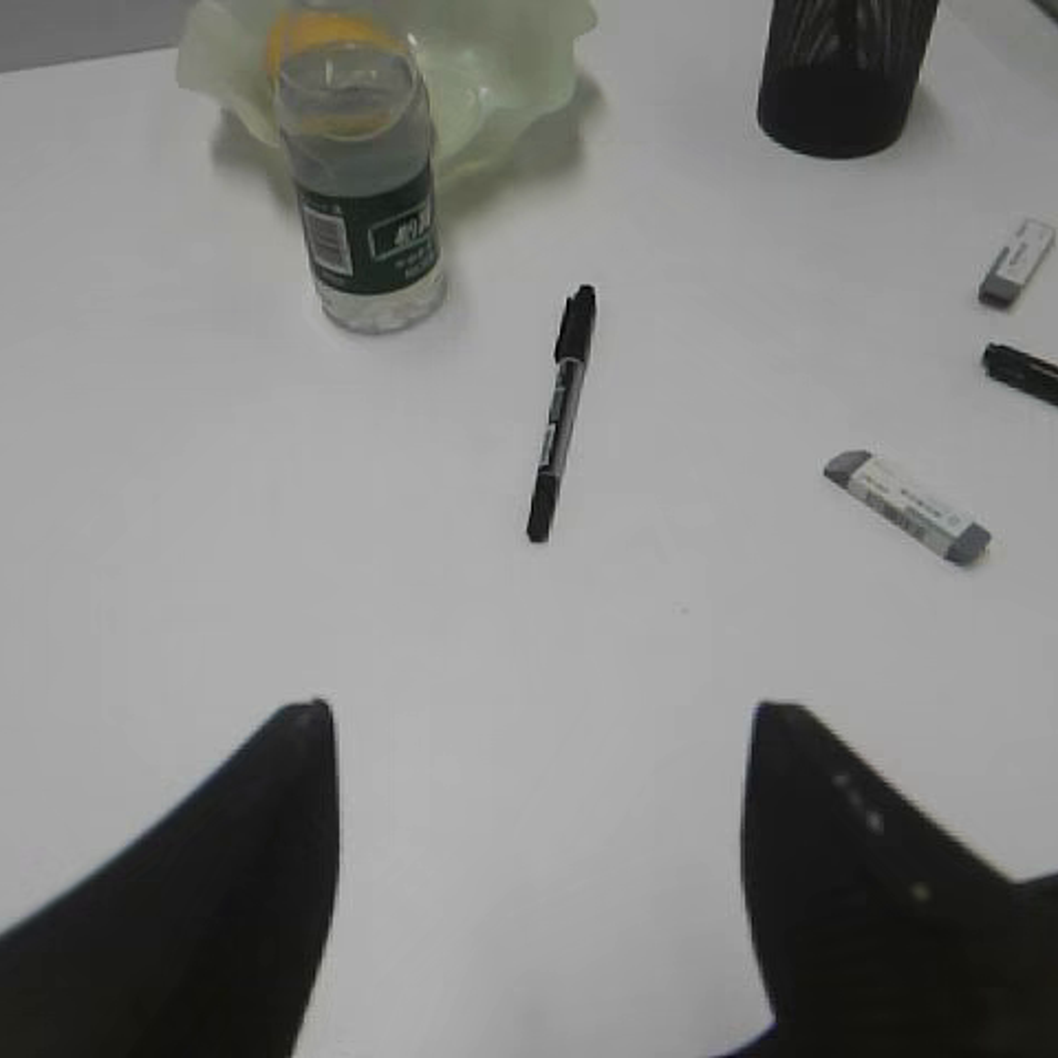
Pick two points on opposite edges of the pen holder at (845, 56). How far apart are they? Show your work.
Real size ≈ 7.4 cm
Edges: (764, 59), (915, 84)
Size in the image = √((915 − 764)² + (84 − 59)²) = 153 px
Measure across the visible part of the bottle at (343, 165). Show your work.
Real size ≈ 5.7 cm
Edges: (293, 176), (431, 148)
Size in the image = √((431 − 293)² + (176 − 148)²) = 141 px
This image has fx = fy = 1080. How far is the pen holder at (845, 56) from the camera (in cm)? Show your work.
Distance from the camera = focal length × real size / size in the image = 1080 × 7.4 / 153 = 52.2 cm
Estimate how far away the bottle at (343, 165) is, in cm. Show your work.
Distance from the camera = focal length × real size / size in the image = 1080 × 5.7 / 141 = 43.7 cm
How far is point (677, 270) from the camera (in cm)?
51.2
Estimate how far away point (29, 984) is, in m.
0.068
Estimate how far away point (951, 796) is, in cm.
35.2
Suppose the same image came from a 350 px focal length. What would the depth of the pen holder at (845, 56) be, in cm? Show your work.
Distance from the camera = focal length × real size / size in the image = 350 × 7.4 / 153 = 16.9 cm
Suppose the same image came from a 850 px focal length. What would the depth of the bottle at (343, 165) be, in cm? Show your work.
Distance from the camera = focal length × real size / size in the image = 850 × 5.7 / 141 = 34.4 cm
